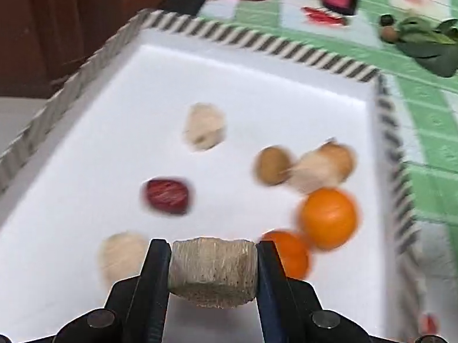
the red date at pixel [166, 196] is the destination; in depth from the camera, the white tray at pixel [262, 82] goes closer
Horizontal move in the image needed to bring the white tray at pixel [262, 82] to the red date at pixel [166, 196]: left.
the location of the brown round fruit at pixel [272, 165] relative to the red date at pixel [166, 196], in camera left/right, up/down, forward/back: 2.4 inches right, 0.7 inches up and 0.8 inches forward
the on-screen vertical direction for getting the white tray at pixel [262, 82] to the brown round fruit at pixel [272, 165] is down
